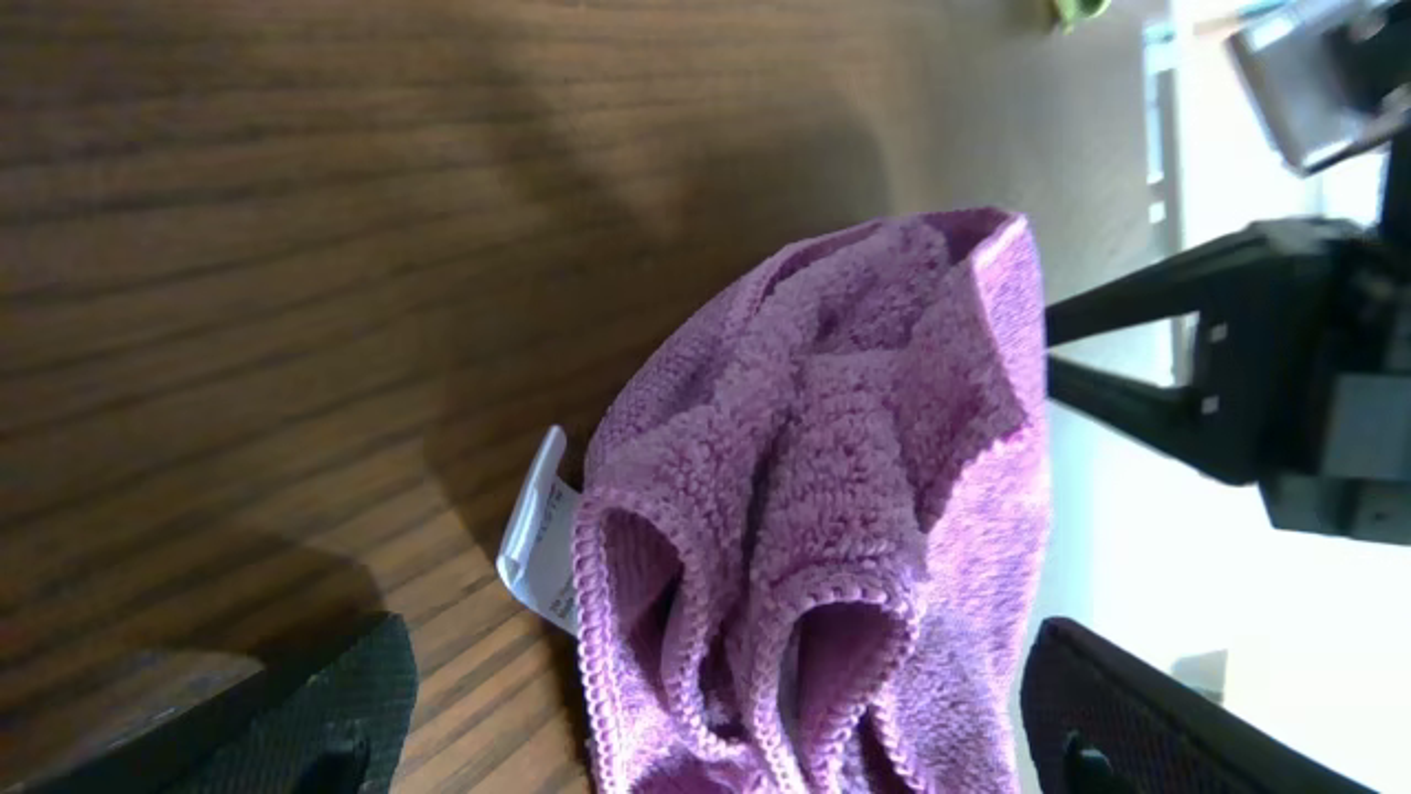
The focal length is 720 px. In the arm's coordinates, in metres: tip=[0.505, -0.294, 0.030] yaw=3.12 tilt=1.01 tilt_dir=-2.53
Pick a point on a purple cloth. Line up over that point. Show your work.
Purple cloth: at (810, 526)
Spot straight below the gripper: (691, 648)
Error right in the picture ≈ 0.007 m
Error up in the picture ≈ 0.017 m
Picture right, in the arm's axes = (cos(yaw), sin(yaw)) = (cos(3.12), sin(3.12)) = (-1.000, 0.022)
Picture up, in the arm's axes = (-sin(yaw), cos(yaw)) = (-0.022, -1.000)
Move = error right × picture right + error up × picture up = 0.007 × (-1.000, 0.022) + 0.017 × (-0.022, -1.000) = (-0.007, -0.017) m
Target = tip + move = (0.505, -0.294) + (-0.007, -0.017) = (0.498, -0.311) m
Length of the move = √((-0.007)² + (-0.017)²) = 0.018 m
Lined up before the move (within 0.02 m)? 0.018 < 0.02, so yes
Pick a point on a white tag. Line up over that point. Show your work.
White tag: at (536, 548)
Spot straight below the gripper: (691, 648)
Error right in the picture ≈ -0.001 m
Error up in the picture ≈ 0.011 m
Picture right, in the arm's axes = (cos(yaw), sin(yaw)) = (cos(3.12), sin(3.12)) = (-1.000, 0.022)
Picture up, in the arm's axes = (-sin(yaw), cos(yaw)) = (-0.022, -1.000)
Move = error right × picture right + error up × picture up = -0.001 × (-1.000, 0.022) + 0.011 × (-0.022, -1.000) = (0.001, -0.011) m
Target = tip + move = (0.505, -0.294) + (0.001, -0.011) = (0.506, -0.305) m
Length of the move = √(0.001² + (-0.011)²) = 0.011 m
Lined up before the move (within 0.02 m)? 0.011 < 0.02, so yes
